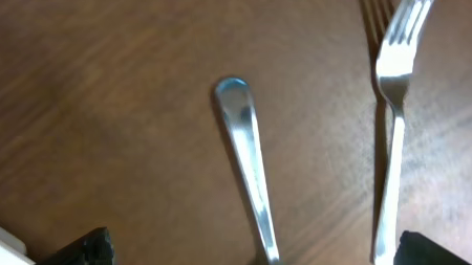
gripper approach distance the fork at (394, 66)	138 millimeters
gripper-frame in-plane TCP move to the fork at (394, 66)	87 millimeters to the right, 14 millimeters up
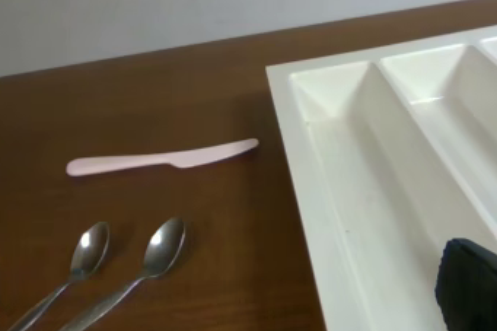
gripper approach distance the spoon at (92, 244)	183 millimeters
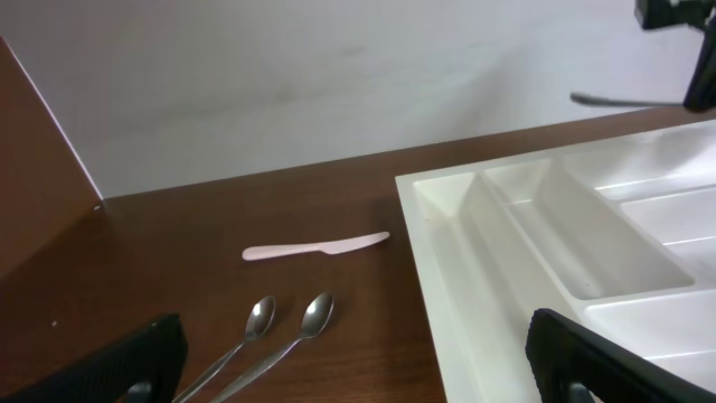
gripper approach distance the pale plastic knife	292 millimeters
